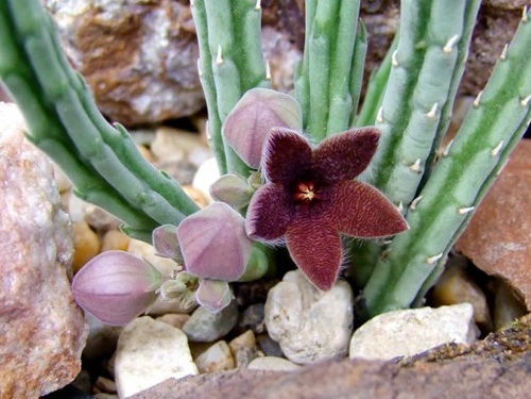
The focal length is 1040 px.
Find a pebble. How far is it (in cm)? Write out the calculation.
Position in the image: (413, 331)
Endpoints: (350, 344), (473, 319)
Apparent size = sqrt((473 - 350)^2 + (344 - 319)^2) = 126 px
Actual size ≈ 3.9 cm
Depth = focal length * actual size / apparent size = 1040 * 3.9 / 126 = 32.2 cm
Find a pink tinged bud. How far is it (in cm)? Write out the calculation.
Position in the image: (116, 286)
Endpoints: (72, 292), (161, 282)
Apparent size = sqrt((161 - 72)^2 + (292 - 282)^2) = 90 px
Actual size ≈ 2.7 cm
Depth = focal length * actual size / apparent size = 1040 * 2.7 / 90 = 31.2 cm
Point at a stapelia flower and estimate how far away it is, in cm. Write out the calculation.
Position in the image: (319, 198)
Endpoints: (306, 138), (325, 289)
Apparent size = sqrt((325 - 306)^2 + (289 - 138)^2) = 152 px
Actual size ≈ 4.5 cm
Depth = focal length * actual size / apparent size = 1040 * 4.5 / 152 = 30.8 cm
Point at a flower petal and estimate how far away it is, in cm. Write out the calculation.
Position in the image: (362, 211)
Endpoints: (328, 197), (406, 229)
Apparent size = sqrt((406 - 328)^2 + (229 - 197)^2) = 84 px
Actual size ≈ 2.5 cm
Depth = focal length * actual size / apparent size = 1040 * 2.5 / 84 = 31.0 cm
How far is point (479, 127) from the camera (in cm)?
31.8
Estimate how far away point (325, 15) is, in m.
0.318
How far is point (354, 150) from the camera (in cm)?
30.4
